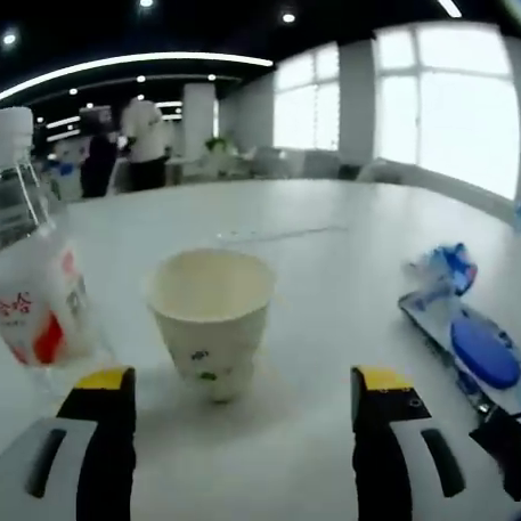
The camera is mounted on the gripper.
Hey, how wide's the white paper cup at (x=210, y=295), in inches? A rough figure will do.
2 in

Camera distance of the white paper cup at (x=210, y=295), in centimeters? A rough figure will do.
14 cm

